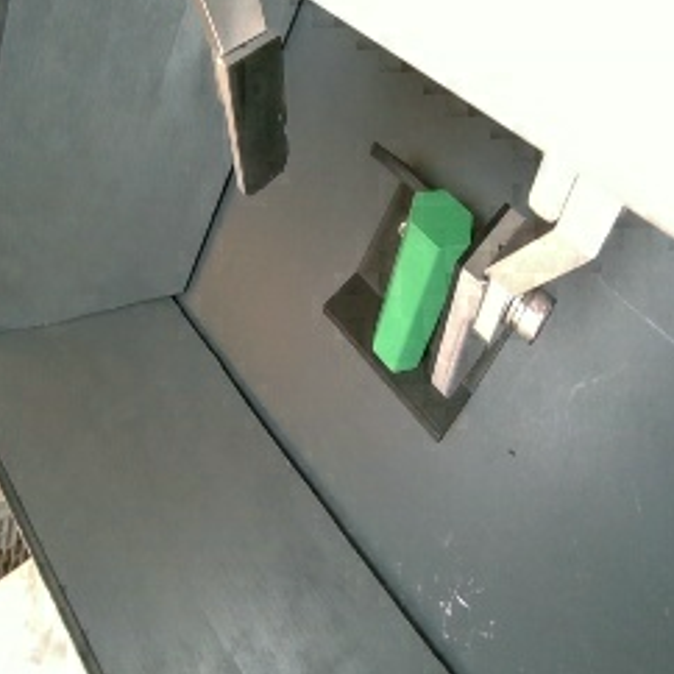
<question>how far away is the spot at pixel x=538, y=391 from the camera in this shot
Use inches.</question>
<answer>12.4 inches</answer>
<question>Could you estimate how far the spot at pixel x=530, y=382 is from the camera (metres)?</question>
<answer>0.316 metres</answer>
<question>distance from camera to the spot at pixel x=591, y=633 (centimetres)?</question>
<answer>30.9 centimetres</answer>
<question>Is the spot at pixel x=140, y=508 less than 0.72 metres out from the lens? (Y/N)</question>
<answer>Y</answer>
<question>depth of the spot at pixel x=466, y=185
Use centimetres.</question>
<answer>32.7 centimetres</answer>
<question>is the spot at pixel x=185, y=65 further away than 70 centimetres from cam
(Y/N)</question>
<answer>N</answer>
